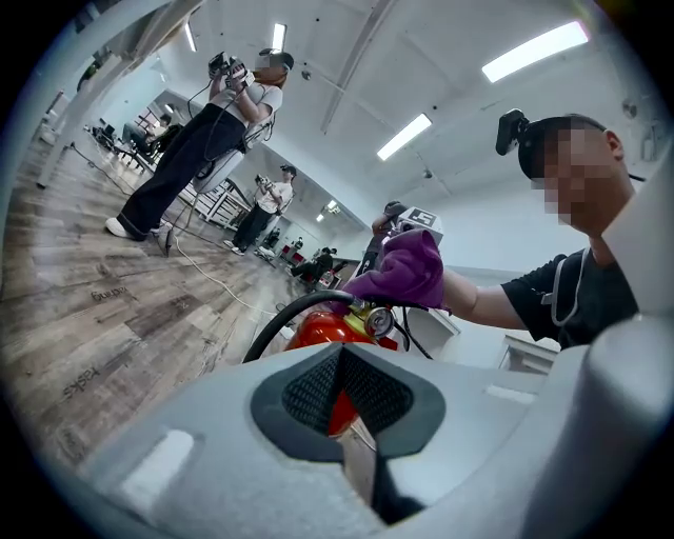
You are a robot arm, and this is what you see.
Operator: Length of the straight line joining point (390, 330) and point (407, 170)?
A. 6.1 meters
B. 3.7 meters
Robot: B
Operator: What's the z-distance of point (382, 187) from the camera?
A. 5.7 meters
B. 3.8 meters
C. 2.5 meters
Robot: B
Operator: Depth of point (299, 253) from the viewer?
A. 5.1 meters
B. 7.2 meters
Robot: A
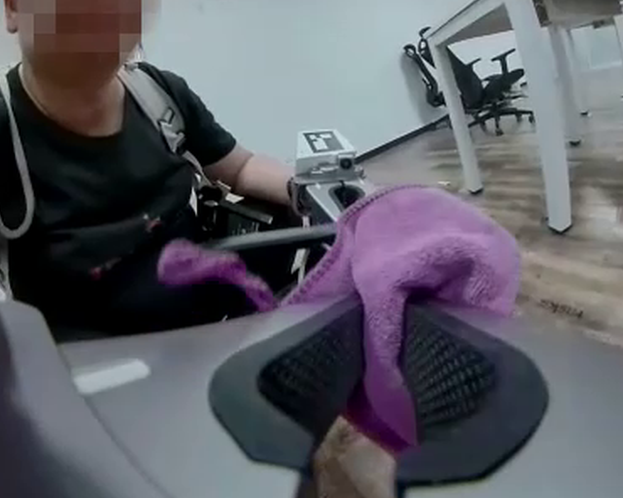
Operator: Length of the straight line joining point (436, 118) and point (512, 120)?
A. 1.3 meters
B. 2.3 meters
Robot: A
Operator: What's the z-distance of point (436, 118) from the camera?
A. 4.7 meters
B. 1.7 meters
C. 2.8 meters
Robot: C
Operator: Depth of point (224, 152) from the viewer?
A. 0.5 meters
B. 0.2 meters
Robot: A
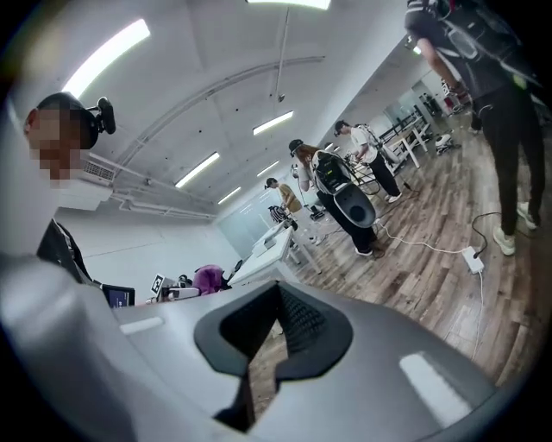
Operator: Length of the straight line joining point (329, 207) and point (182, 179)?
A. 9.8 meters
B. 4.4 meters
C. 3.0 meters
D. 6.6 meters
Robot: C
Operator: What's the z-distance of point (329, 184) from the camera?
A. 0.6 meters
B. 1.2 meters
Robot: B
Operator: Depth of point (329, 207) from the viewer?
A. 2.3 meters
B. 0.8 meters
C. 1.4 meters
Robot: C
